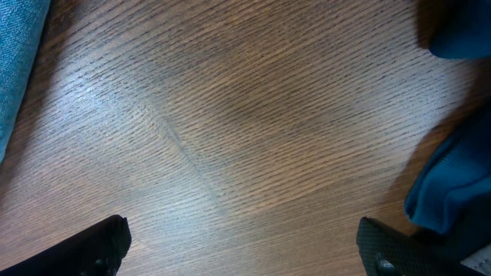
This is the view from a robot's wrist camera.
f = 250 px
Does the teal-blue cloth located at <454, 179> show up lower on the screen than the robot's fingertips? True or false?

False.

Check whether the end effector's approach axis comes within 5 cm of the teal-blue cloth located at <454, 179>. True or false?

False

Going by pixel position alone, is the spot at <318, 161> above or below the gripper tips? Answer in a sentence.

The spot at <318, 161> appears above the gripper tips in the photo.

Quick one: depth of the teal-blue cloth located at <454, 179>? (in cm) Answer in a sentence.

Along the camera's viewing axis, the teal-blue cloth located at <454, 179> is 13.6 cm out.

